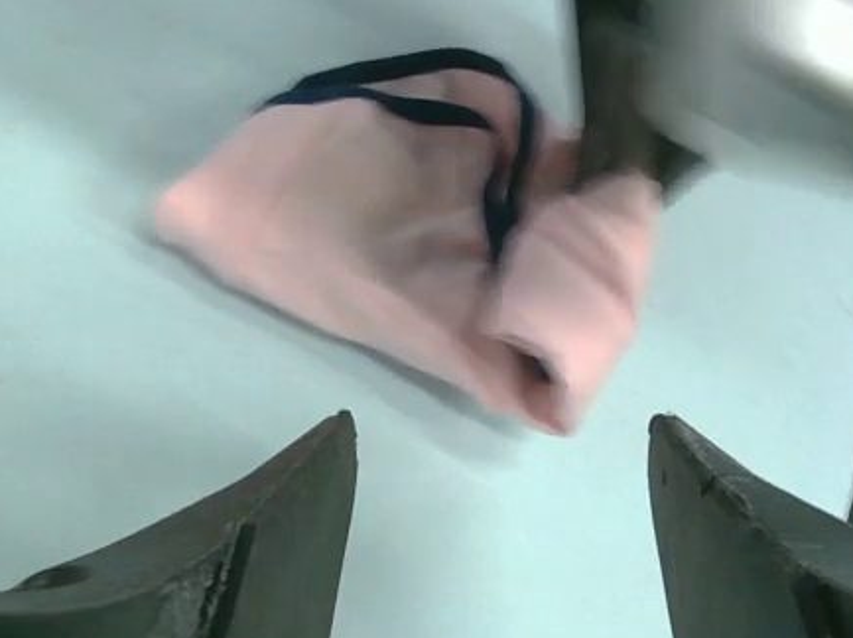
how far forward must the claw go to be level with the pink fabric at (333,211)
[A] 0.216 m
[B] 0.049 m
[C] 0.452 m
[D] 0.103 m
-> D
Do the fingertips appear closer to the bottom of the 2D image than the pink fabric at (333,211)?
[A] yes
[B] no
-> A
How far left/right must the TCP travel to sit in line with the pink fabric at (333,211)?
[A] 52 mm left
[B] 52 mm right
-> A
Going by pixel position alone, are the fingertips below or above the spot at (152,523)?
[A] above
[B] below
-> A
